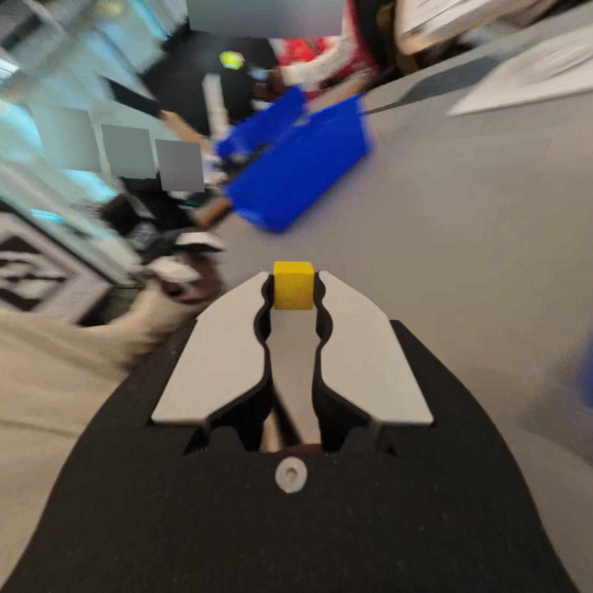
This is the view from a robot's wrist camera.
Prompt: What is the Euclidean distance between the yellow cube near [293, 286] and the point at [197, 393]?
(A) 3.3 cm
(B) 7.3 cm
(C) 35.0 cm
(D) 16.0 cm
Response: (B)

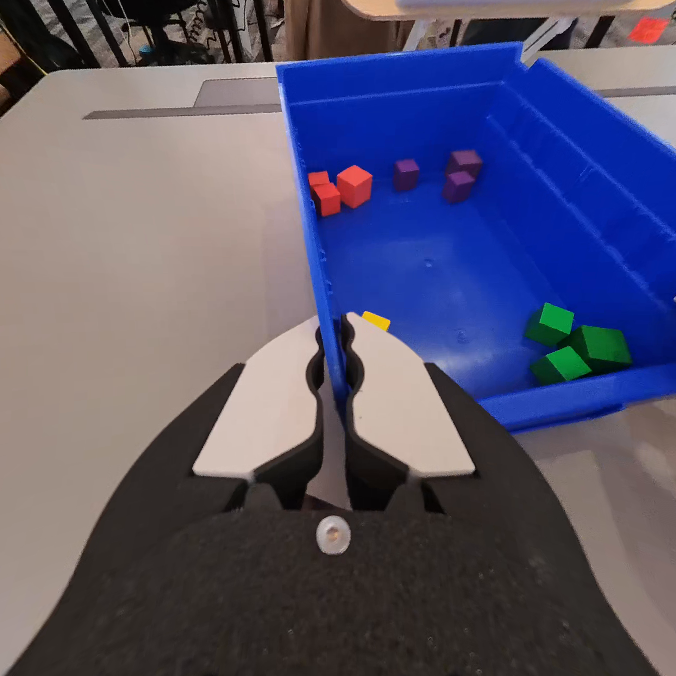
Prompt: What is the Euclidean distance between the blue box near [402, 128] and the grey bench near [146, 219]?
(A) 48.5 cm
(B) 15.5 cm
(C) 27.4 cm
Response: (C)

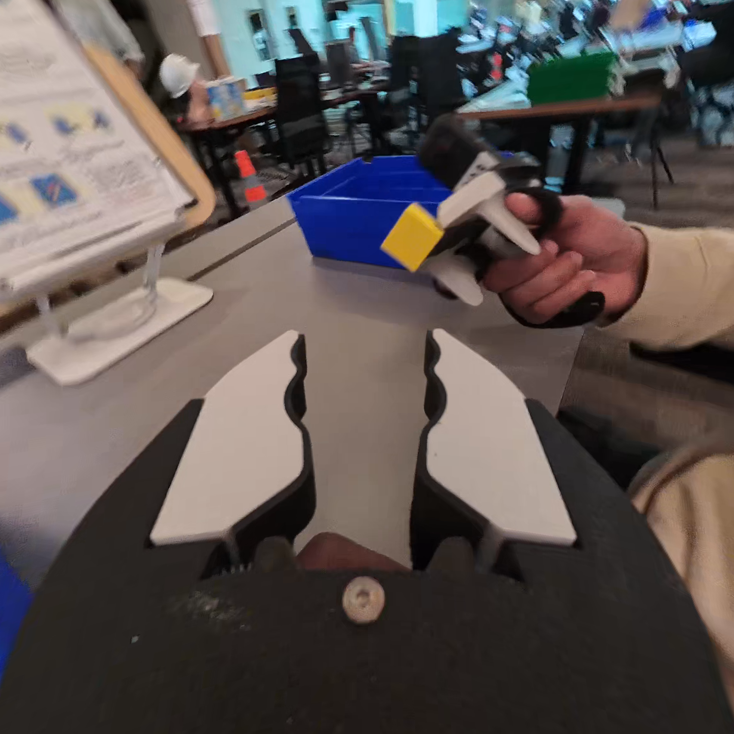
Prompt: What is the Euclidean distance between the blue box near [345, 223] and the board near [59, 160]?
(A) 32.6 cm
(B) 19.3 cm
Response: (A)

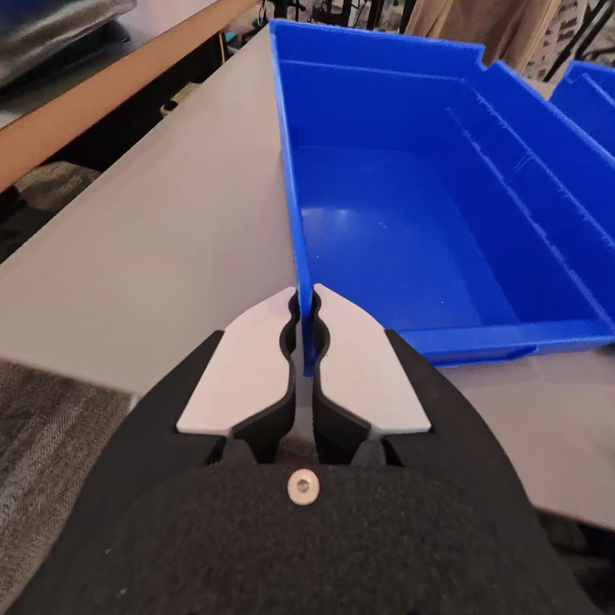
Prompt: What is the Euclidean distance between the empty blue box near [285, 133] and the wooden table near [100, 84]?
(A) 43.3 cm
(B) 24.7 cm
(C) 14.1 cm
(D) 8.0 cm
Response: (B)

